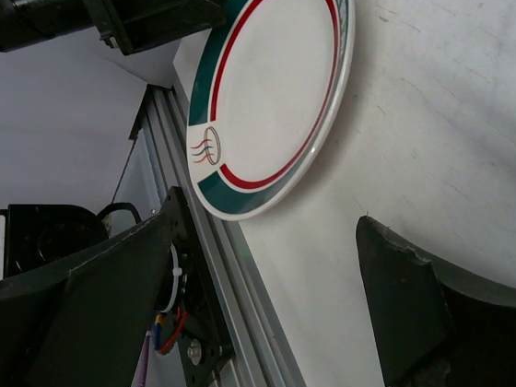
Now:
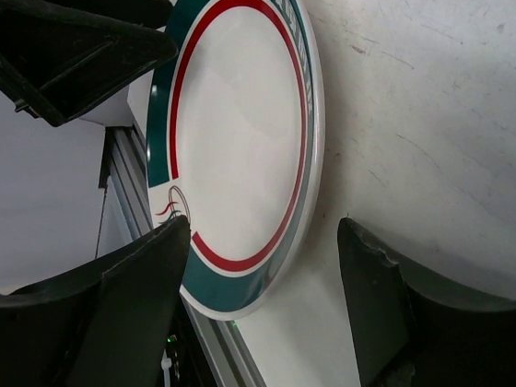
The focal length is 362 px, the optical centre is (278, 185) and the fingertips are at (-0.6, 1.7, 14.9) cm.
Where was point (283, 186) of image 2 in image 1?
[307, 122]
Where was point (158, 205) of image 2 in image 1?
[195, 140]
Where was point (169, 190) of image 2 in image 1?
[205, 129]
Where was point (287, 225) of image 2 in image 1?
[305, 146]
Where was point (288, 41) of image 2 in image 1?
[332, 7]
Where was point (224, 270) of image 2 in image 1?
[243, 188]
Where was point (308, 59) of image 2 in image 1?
[346, 16]
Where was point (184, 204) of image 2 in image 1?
[217, 141]
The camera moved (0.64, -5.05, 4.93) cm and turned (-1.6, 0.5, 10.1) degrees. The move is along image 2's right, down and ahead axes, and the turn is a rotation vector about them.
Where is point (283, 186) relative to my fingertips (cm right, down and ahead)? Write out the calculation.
Match in image 1: (307, 122)
Lens distortion: small
Corrected for the turn = (307, 122) rotated by (1.6, -0.5, -10.1) degrees = (292, 108)
Shift in y = 108 - 186 = -78 px
Pixels from centre = 108 - 185 = -77 px
Depth = (focal length × move down - pixels from centre × move ahead) / shift = (362 × (-5.05) - (-77) × 4.93) / (-78) = (-1828.1 - (-379.61)) / (-78) = -1448.49 / (-78) = 18.6 cm
Right of the camera = (x - centre x) × depth / focal length = (283 - 278) × 18.6 / 362 = 0.3 cm
Down from the camera = (y - centre y) × depth / focal length = (186 - 185) × 18.6 / 362 = 0.1 cm
Offset = (right, down, depth) - fingertips = (0.3, 0.1, 18.6) - (-0.6, 1.7, 14.9) = (0.9, -1.6, 3.7) cm
Would closing now pinch that exact spot? no
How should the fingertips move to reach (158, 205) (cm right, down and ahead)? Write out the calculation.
Match in image 1: (195, 140)
Lens distortion: small
Corrected for the turn = (195, 140) rotated by (1.6, -0.5, -10.1) degrees = (184, 145)
Shift in y = 145 - 205 = -60 px
Pixels from centre = 145 - 185 = -40 px
Depth = (focal length × move down - pixels from centre × move ahead) / shift = (362 × (-5.05) - (-40) × 4.93) / (-60) = (-1828.1 - (-197.2)) / (-60) = -1630.9 / (-60) = 27.2 cm
Right of the camera = (x - centre x) × depth / focal length = (158 - 278) × 27.2 / 362 = -9.0 cm
Down from the camera = (y - centre y) × depth / focal length = (205 - 185) × 27.2 / 362 = 1.5 cm
Offset = (right, down, depth) - fingertips = (-9.0, 1.5, 27.2) - (-0.6, 1.7, 14.9) = (-8.4, -0.2, 12.3) cm
Would closing now pinch that exact spot? no
